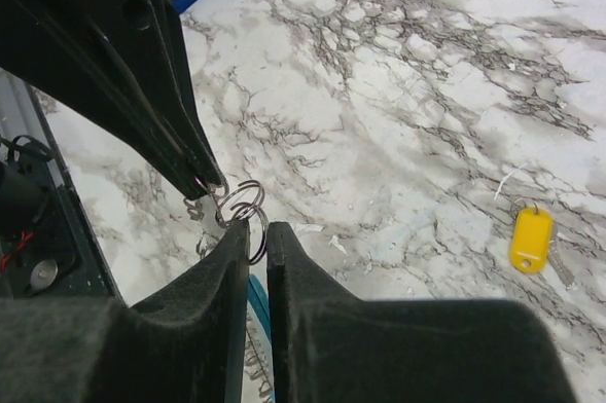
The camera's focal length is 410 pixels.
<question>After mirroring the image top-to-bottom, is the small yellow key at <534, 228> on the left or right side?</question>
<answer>right</answer>
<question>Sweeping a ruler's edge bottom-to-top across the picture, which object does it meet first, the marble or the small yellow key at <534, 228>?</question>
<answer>the small yellow key</answer>
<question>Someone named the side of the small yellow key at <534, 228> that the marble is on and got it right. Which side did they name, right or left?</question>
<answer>left</answer>
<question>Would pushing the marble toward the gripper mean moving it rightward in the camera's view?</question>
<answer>no</answer>
